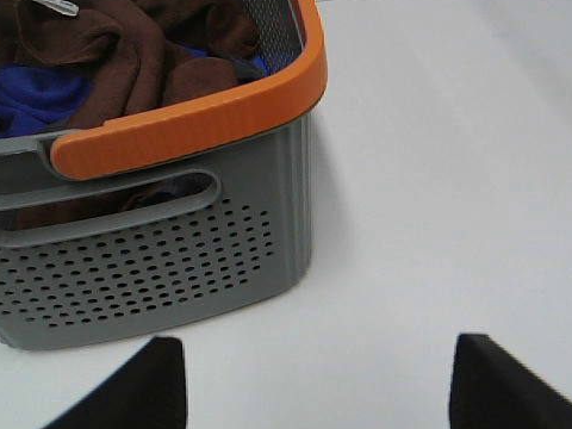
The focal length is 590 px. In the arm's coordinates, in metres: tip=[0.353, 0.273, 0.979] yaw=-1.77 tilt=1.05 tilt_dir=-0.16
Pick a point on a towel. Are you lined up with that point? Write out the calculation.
Towel: at (145, 48)
Where the gripper would land if lowered straight down: below the image
Offset right in the image ≈ -0.135 m
Offset up in the image ≈ 0.334 m
Image right, in the arm's axes = (cos(yaw), sin(yaw)) = (cos(-1.77), sin(-1.77)) = (-0.198, -0.980)
Image up, in the arm's axes = (-sin(yaw), cos(yaw)) = (0.980, -0.198)
Move = offset right × image right + offset up × image up = -0.135 × (-0.198, -0.980) + 0.334 × (0.980, -0.198) = (0.354, 0.066) m
Goal = tip + move = (0.353, 0.273) + (0.354, 0.066) = (0.707, 0.339) m
Distance to move = √(0.354² + 0.066²) = 0.360 m
Lined up (within 0.02 m)? 0.360 ≥ 0.02, so no
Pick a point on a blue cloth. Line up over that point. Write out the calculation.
Blue cloth: at (8, 100)
Where the gripper would land if lowered straight down: below the image
Offset right in the image ≈ -0.239 m
Offset up in the image ≈ 0.304 m
Image right, in the arm's axes = (cos(yaw), sin(yaw)) = (cos(-1.77), sin(-1.77)) = (-0.198, -0.980)
Image up, in the arm's axes = (-sin(yaw), cos(yaw)) = (0.980, -0.198)
Move = offset right × image right + offset up × image up = -0.239 × (-0.198, -0.980) + 0.304 × (0.980, -0.198) = (0.345, 0.174) m
Goal = tip + move = (0.353, 0.273) + (0.345, 0.174) = (0.698, 0.447) m
Distance to move = √(0.345² + 0.174²) = 0.386 m
Lined up before moving (within 0.02 m)? 0.386 ≥ 0.02, so no
